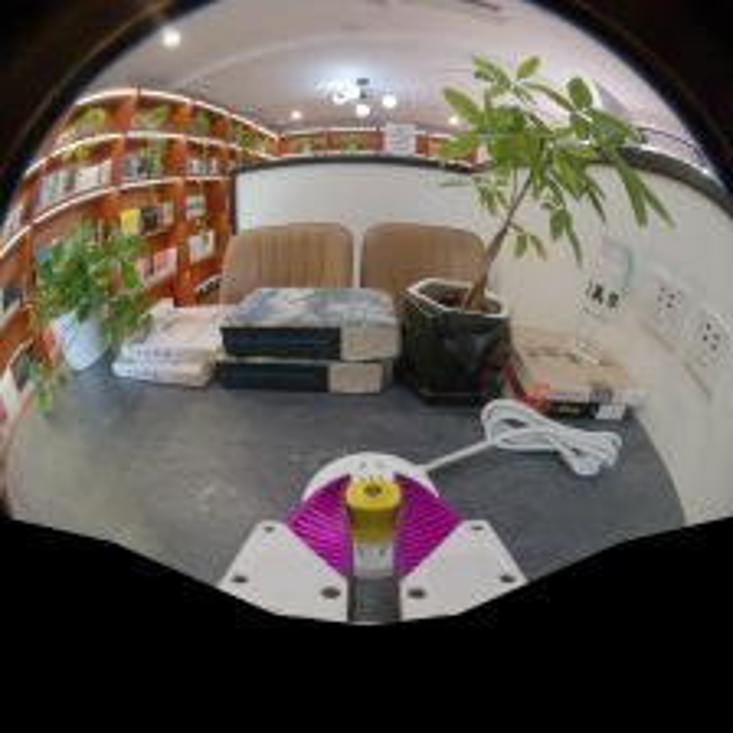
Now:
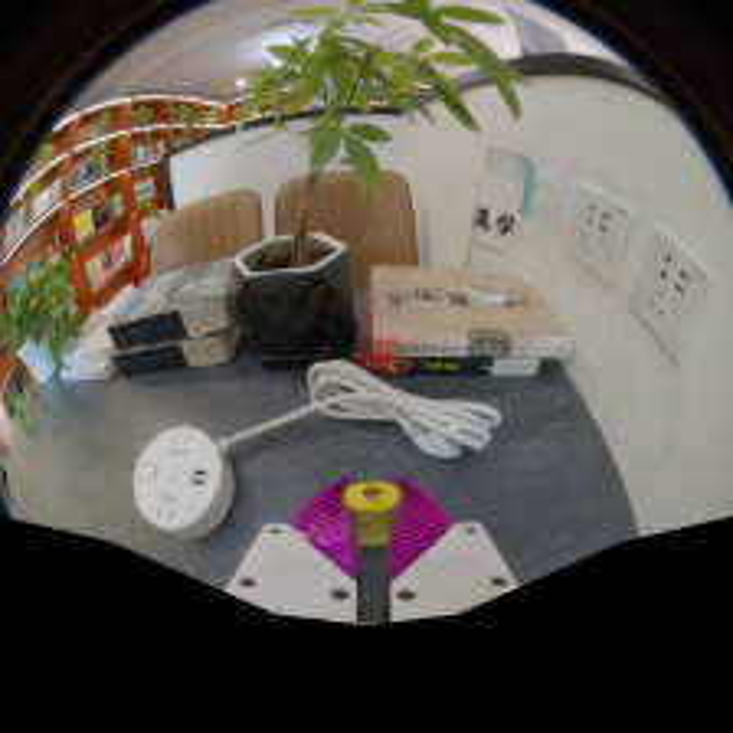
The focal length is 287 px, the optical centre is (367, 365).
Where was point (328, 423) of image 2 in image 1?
[501, 454]
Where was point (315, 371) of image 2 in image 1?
[492, 407]
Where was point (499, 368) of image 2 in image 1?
[602, 412]
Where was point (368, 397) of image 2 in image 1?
[537, 431]
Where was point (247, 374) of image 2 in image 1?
[404, 406]
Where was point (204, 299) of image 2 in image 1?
[373, 323]
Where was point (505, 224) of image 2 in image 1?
[612, 300]
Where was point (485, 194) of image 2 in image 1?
[599, 275]
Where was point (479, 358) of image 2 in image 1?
[593, 404]
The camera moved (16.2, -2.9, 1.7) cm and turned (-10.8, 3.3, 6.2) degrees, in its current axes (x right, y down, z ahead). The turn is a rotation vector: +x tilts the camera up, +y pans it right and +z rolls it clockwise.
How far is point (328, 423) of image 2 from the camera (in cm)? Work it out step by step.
Match in image 1: (501, 454)
Lens distortion: too large to triangulate
Estimated depth ≈ 25.9 cm
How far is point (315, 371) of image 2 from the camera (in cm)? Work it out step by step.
Match in image 1: (492, 407)
Lens distortion: too large to triangulate
Estimated depth ≈ 26.5 cm
